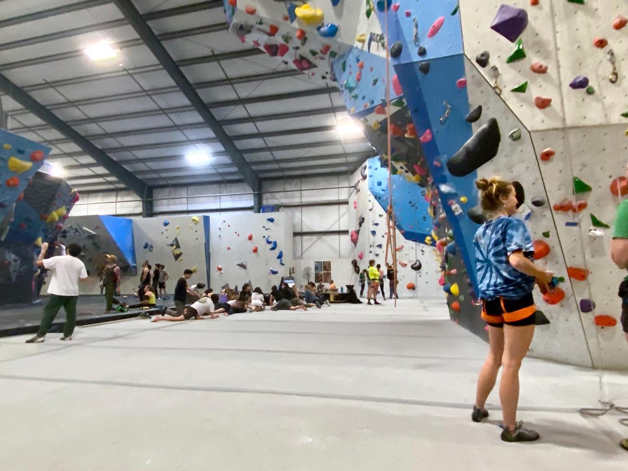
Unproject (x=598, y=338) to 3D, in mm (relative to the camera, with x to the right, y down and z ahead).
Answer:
(1983, 726, 3054)

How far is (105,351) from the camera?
12.2ft

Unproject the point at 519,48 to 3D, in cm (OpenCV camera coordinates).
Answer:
(150, -138, 318)

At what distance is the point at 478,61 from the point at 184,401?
10.4 ft

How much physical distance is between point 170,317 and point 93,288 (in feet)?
35.4

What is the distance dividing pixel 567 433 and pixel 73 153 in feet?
68.1

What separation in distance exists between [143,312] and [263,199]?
1369cm

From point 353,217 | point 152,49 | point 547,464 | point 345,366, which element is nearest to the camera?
point 547,464

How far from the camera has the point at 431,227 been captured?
30.4 ft

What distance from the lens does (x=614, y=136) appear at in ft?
9.82

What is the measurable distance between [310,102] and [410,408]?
45.4 ft

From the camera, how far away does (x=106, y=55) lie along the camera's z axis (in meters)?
12.3

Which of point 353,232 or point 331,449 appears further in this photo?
point 353,232

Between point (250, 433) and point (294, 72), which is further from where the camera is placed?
point (294, 72)

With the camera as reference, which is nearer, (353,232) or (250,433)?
(250,433)

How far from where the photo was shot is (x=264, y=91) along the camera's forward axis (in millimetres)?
14275

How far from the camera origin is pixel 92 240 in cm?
1482

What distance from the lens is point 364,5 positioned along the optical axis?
4472 millimetres

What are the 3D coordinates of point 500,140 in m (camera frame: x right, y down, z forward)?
(1.42, -0.73, 3.31)

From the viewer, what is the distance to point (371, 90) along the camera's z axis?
4512 mm

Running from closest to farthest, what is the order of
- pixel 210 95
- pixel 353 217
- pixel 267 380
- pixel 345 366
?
pixel 267 380, pixel 345 366, pixel 210 95, pixel 353 217

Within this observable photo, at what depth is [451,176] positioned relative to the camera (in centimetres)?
373

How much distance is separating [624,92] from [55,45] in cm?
1435
